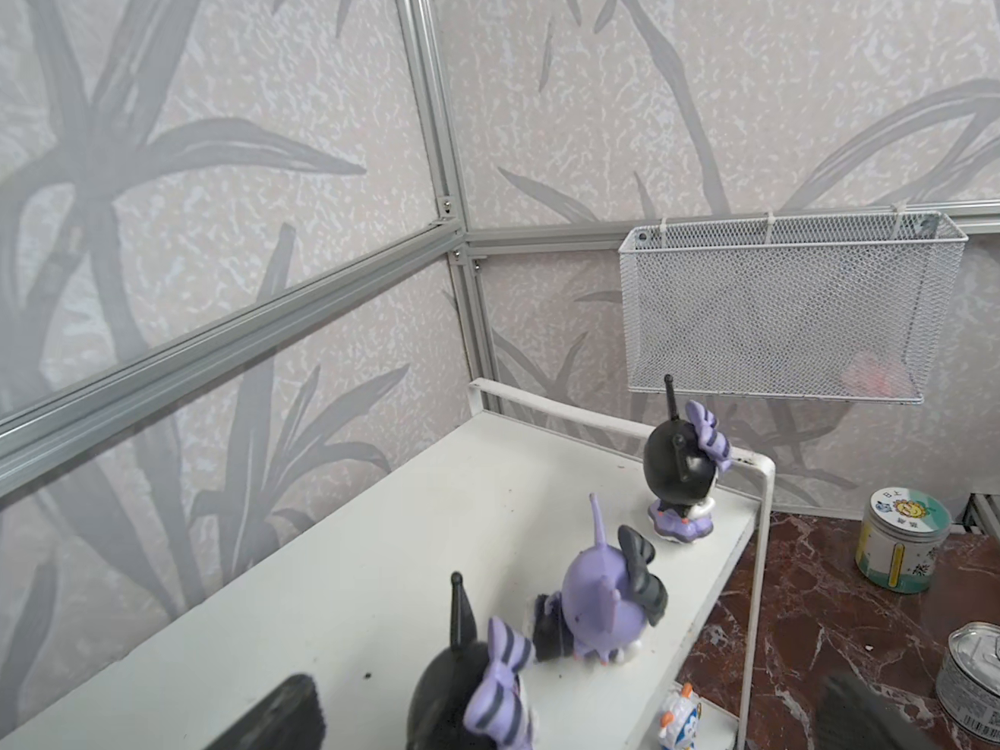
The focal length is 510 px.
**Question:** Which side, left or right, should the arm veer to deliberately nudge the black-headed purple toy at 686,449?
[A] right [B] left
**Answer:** A

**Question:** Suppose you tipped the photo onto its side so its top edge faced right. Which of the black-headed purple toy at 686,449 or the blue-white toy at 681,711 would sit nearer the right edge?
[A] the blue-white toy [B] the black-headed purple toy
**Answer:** B

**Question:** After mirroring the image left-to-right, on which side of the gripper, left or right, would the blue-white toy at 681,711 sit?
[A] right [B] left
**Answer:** B

